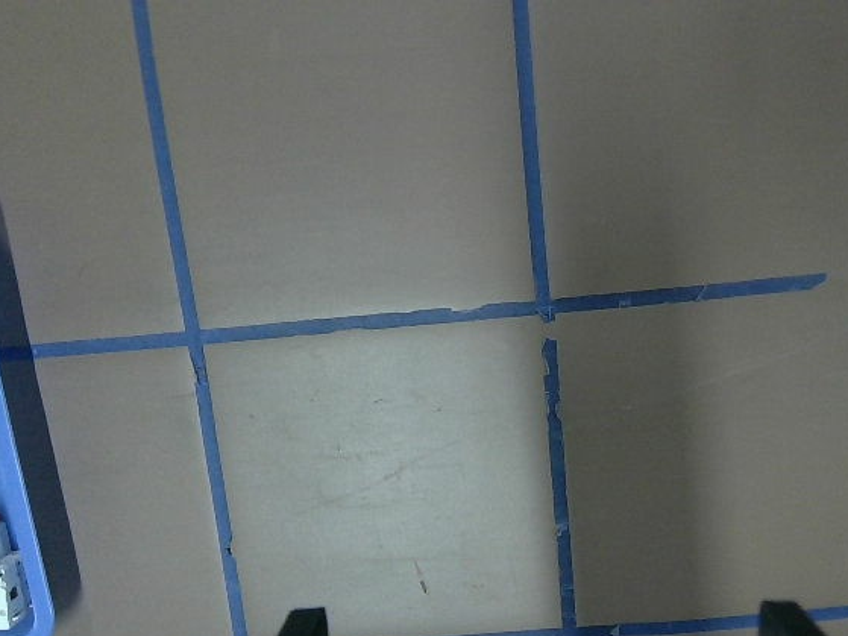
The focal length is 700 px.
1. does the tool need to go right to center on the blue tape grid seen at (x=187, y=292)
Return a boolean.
False
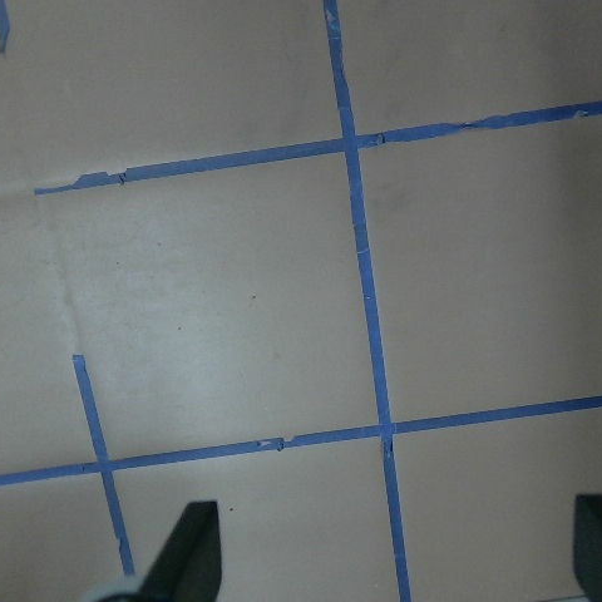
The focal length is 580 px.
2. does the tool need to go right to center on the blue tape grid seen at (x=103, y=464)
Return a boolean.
False
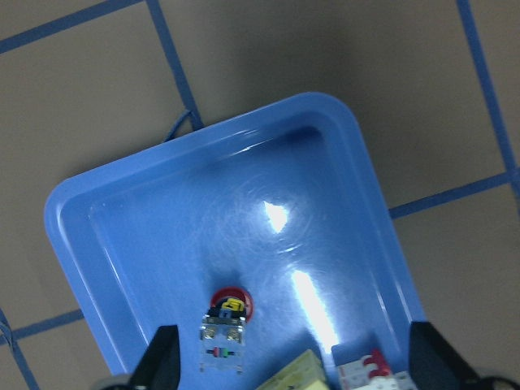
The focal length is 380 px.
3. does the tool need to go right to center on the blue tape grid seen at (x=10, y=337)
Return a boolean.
False
